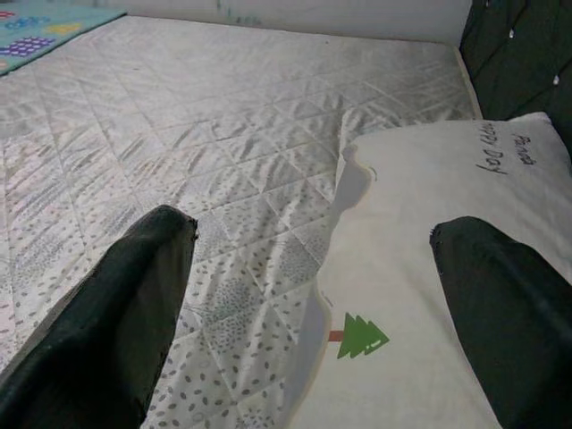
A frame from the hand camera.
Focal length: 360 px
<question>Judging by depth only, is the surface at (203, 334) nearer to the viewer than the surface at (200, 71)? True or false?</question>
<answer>true</answer>
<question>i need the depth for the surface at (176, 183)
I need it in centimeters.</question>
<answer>67.0 centimeters</answer>
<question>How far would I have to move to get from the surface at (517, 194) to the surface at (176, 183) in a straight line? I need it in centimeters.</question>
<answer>52.7 centimeters</answer>
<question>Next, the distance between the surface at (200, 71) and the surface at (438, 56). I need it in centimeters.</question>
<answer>70.9 centimeters</answer>
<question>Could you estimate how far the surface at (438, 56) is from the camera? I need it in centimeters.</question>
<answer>110.8 centimeters</answer>
